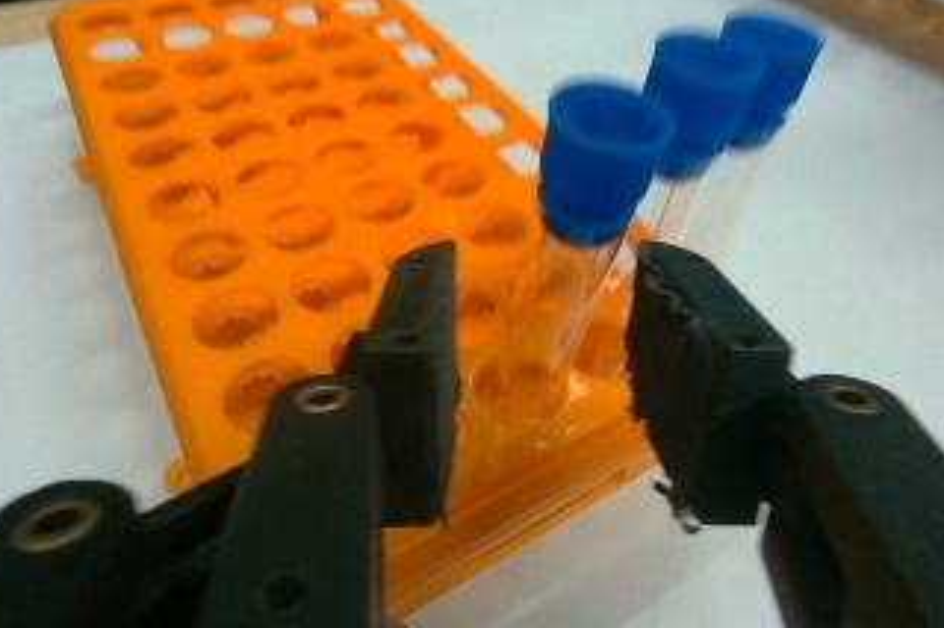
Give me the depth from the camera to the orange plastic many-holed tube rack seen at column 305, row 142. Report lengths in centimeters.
Depth: 18.7cm.
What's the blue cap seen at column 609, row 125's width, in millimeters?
Roughly 15mm.
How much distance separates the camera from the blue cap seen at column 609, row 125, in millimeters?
Somewhere near 84mm.
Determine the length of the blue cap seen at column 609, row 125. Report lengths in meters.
Around 0.021m, longest side.
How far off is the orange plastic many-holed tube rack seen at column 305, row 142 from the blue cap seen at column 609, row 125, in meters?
The distance is about 0.125m.
